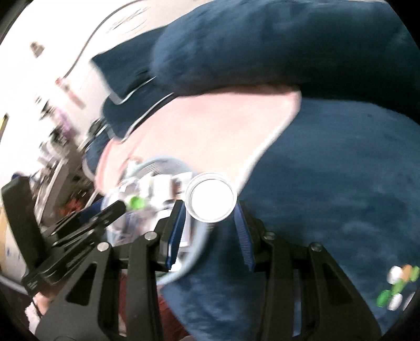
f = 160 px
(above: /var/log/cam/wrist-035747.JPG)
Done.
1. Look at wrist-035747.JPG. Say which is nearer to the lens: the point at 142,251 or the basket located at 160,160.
point at 142,251
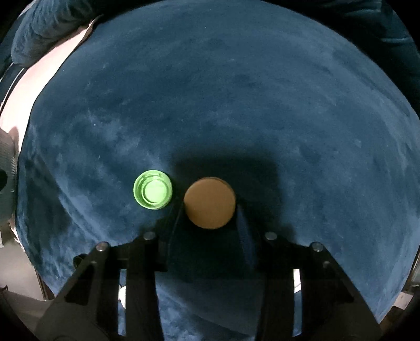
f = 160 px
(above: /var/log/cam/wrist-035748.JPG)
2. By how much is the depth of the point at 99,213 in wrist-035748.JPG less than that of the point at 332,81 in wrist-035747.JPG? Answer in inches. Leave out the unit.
5.0
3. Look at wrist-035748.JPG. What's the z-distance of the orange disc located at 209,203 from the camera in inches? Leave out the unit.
4.4
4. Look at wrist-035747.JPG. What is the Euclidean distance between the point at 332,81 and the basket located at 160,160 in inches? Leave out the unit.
17.3
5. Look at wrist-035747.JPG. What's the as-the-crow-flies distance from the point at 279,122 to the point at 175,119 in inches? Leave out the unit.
12.9
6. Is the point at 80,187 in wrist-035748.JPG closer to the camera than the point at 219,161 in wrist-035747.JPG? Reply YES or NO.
YES
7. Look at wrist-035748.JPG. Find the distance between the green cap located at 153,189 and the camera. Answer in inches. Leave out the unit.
4.6
